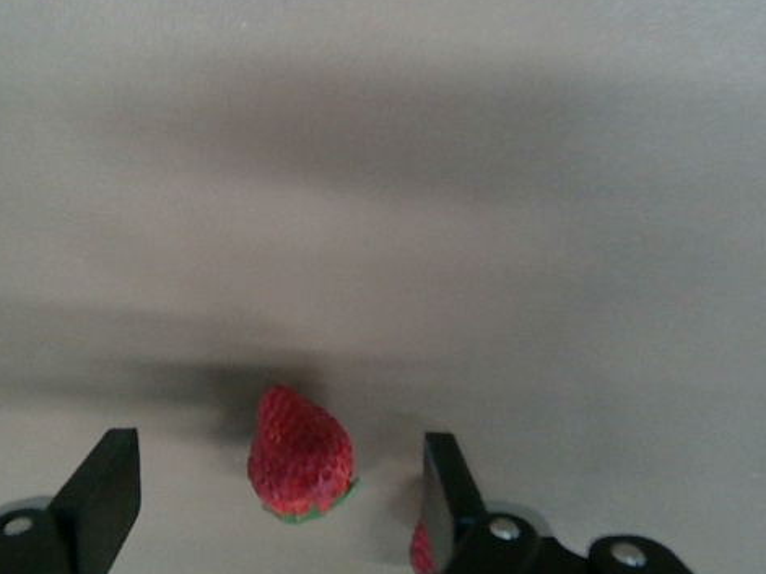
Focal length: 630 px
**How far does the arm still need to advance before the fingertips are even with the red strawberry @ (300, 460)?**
The forward offset of the red strawberry @ (300, 460) from the gripper's fingertips along the gripper's axis is 0.010 m.

